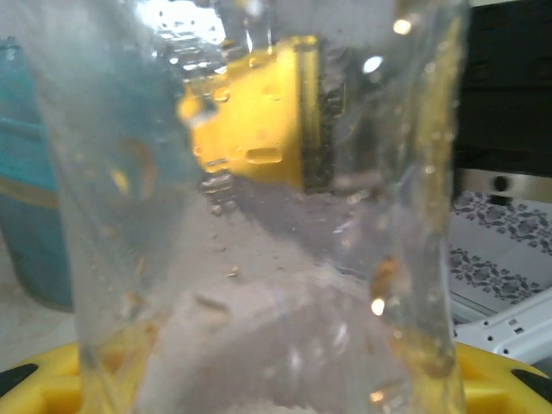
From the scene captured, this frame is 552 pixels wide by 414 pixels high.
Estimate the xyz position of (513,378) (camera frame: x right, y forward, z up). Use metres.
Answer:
(0.044, 0.061, -0.031)

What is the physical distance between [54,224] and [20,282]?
0.503ft

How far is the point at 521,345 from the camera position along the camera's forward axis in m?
0.357

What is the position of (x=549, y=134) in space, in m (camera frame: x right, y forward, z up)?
(0.092, 0.111, 0.025)

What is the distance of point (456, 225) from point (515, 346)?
1.133 ft

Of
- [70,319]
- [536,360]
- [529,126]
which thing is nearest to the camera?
[529,126]

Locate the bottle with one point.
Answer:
[260,224]

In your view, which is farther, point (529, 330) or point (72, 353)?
point (529, 330)

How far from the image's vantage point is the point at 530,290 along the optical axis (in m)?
0.677

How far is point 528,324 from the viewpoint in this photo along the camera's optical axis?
1.189 ft

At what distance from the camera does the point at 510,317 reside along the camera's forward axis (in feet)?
1.241

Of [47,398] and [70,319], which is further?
[70,319]

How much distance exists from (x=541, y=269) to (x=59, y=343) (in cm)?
82.6

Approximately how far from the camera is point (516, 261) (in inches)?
26.03

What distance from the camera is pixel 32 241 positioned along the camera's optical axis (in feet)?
1.300

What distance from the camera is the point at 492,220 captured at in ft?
2.100

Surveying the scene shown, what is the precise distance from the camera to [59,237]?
15.40 inches

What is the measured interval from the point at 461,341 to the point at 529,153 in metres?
0.356
